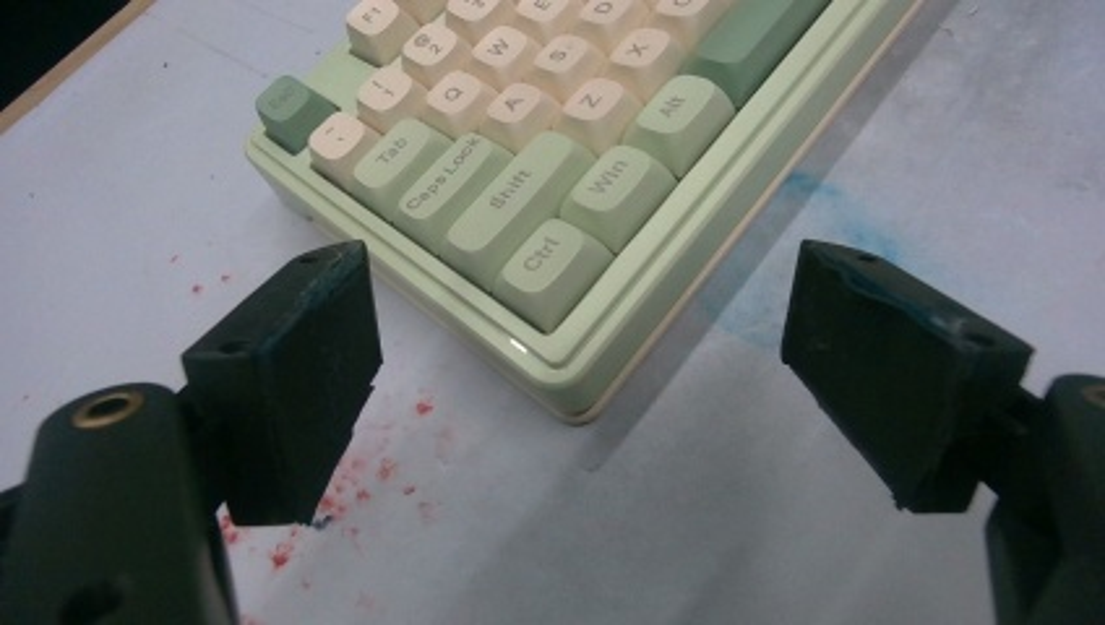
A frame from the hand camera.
- the Ctrl key at pixel <559, 264>_width: 22 mm.
